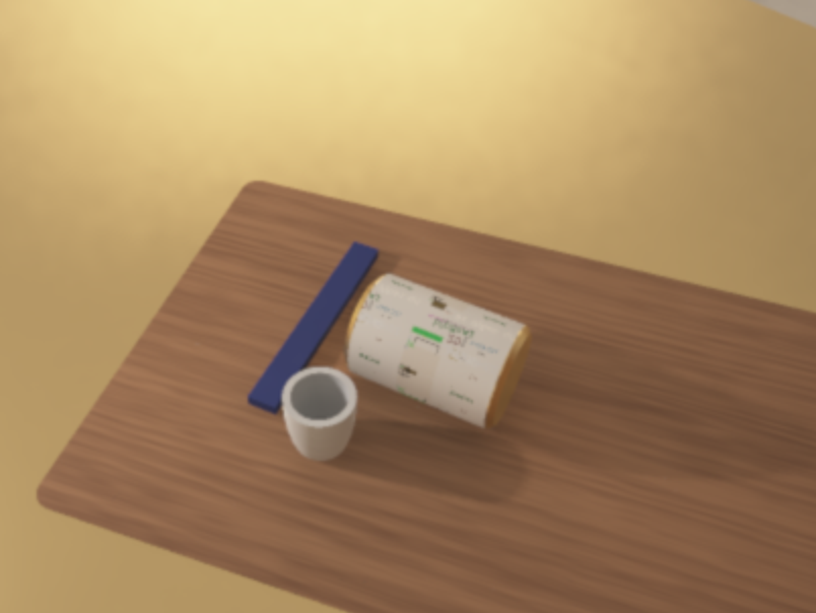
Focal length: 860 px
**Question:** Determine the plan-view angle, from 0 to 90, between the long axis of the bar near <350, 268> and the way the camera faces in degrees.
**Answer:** 19°

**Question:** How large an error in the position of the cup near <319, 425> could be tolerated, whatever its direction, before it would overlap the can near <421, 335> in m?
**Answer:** 0.02 meters

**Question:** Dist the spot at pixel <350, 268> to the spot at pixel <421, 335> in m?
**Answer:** 0.14 meters

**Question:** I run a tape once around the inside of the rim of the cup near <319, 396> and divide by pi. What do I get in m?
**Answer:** 0.04 meters

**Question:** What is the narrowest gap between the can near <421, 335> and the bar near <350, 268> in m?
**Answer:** 0.03 meters

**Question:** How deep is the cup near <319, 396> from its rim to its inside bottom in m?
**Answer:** 0.04 meters

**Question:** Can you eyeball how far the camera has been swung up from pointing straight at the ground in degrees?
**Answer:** 43°

